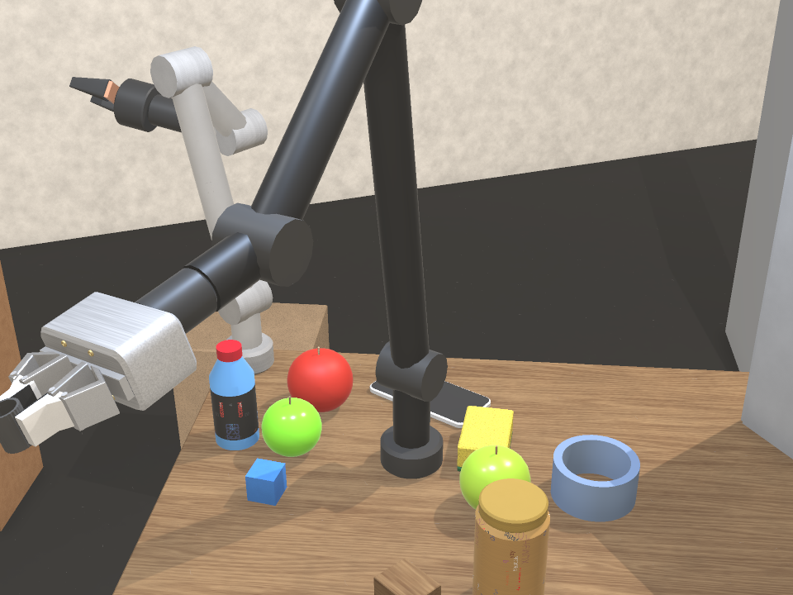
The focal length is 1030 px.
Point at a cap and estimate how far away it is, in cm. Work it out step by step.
Location: (11, 426)
Edges: (5, 398), (18, 452)
Apparent size = sqrt((18 - 5)^2 + (452 - 398)^2) = 56 px
Real size ≈ 3.8 cm
Distance = focal length * real size / apparent size = 1030 * 3.8 / 56 = 69.9 cm
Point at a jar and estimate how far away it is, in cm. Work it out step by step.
Location: (510, 539)
Edges: (474, 535), (547, 538)
Apparent size = sqrt((547 - 474)^2 + (538 - 535)^2) = 73 px
Real size ≈ 6.9 cm
Distance = focal length * real size / apparent size = 1030 * 6.9 / 73 = 97.4 cm
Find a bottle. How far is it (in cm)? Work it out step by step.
Location: (234, 398)
Edges: (228, 339), (238, 450)
Apparent size = sqrt((238 - 228)^2 + (450 - 339)^2) = 111 px
Real size ≈ 13.9 cm
Distance = focal length * real size / apparent size = 1030 * 13.9 / 111 = 129.0 cm
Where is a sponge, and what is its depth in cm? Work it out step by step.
Location: (484, 430)
Edges: (459, 438), (509, 443)
Apparent size = sqrt((509 - 459)^2 + (443 - 438)^2) = 50 px
Real size ≈ 5.9 cm
Distance = focal length * real size / apparent size = 1030 * 5.9 / 50 = 121.5 cm
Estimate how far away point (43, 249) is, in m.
3.97
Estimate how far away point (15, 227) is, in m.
3.96
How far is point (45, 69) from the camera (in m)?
3.74
